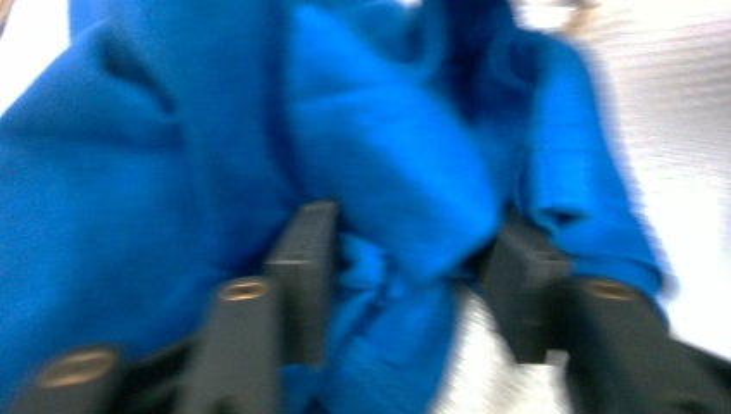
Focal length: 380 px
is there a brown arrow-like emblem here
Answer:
nope
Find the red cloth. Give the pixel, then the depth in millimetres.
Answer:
not visible
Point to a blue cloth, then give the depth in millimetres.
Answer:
(388,164), 81 mm
